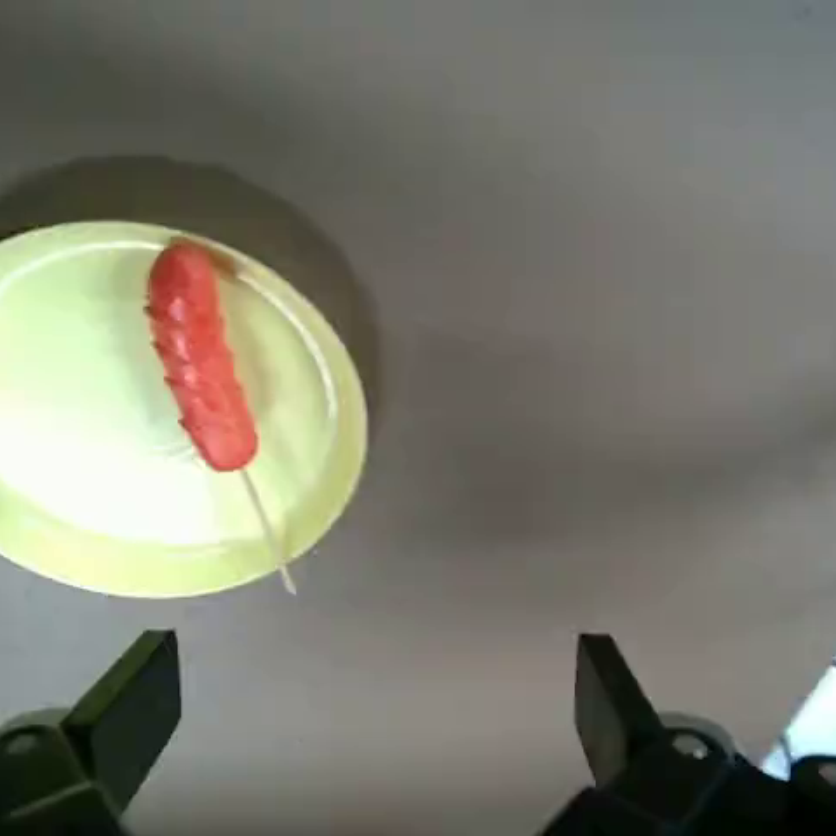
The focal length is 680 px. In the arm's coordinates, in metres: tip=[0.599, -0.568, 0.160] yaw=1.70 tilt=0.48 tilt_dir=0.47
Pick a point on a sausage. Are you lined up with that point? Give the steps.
Sausage: at (202, 357)
Spot straight below the gripper: (339, 357)
Error right in the picture ≈ -0.051 m
Error up in the picture ≈ 0.012 m
Picture right, in the arm's axes = (cos(yaw), sin(yaw)) = (cos(1.70), sin(1.70)) = (-0.129, 0.992)
Picture up, in the arm's axes = (-sin(yaw), cos(yaw)) = (-0.992, -0.129)
Move = error right × picture right + error up × picture up = -0.051 × (-0.129, 0.992) + 0.012 × (-0.992, -0.129) = (-0.005, -0.052) m
New position = tip + move = (0.599, -0.568) + (-0.005, -0.052) = (0.594, -0.620) m
Length of the move = √((-0.005)² + (-0.052)²) = 0.052 m
Lined up (within 0.02 m)? 0.052 ≥ 0.02, so no
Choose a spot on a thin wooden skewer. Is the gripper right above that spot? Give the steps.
Thin wooden skewer: at (269, 530)
Spot straight below the gripper: (339, 357)
Error right in the picture ≈ -0.042 m
Error up in the picture ≈ -0.095 m
Picture right, in the arm's axes = (cos(yaw), sin(yaw)) = (cos(1.70), sin(1.70)) = (-0.129, 0.992)
Picture up, in the arm's axes = (-sin(yaw), cos(yaw)) = (-0.992, -0.129)
Move = error right × picture right + error up × picture up = -0.042 × (-0.129, 0.992) + (-0.095) × (-0.992, -0.129) = (0.100, -0.029) m
New position = tip + move = (0.599, -0.568) + (0.100, -0.029) = (0.699, -0.597) m
Length of the move = √(0.100² + (-0.029)²) = 0.104 m
Lined up (within 0.02 m)? 0.104 ≥ 0.02, so no
